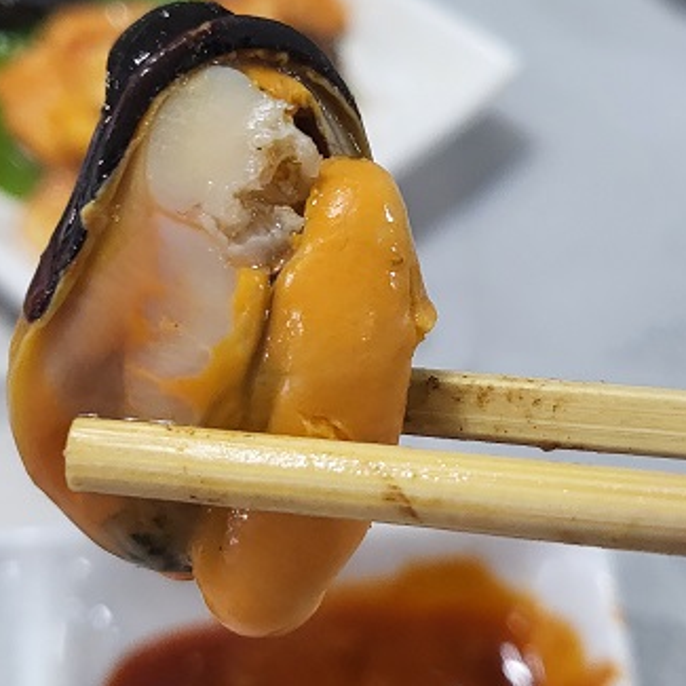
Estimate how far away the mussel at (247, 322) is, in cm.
12.4
